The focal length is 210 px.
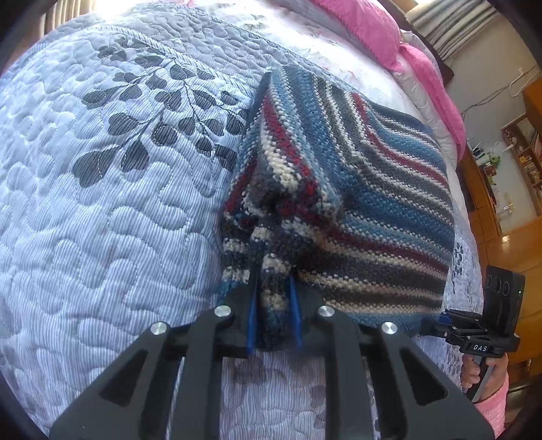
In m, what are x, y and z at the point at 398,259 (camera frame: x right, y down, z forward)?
(0.094, 0.027, 0.134)

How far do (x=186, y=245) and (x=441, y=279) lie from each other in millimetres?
228

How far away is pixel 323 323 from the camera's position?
0.240 ft

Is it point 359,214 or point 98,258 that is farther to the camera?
point 359,214

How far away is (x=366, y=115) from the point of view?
167mm

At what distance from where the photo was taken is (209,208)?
0.14 meters

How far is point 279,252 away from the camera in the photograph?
10.4cm

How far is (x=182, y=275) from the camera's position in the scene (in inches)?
4.28

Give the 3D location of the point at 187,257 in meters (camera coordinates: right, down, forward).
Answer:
(-0.049, 0.020, 0.114)

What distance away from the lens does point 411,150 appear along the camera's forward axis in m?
0.18

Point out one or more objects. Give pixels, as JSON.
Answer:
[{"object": "striped knitted garment", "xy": [342, 189]}]

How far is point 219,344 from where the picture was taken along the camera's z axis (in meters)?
0.07

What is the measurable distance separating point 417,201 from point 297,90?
14.2 centimetres

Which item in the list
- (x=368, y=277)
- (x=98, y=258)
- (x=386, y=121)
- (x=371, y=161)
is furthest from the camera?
(x=386, y=121)

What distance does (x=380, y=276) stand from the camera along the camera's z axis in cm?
12.8

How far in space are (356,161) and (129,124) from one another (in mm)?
160

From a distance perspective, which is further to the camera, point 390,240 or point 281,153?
point 390,240

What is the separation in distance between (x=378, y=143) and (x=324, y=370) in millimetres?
198
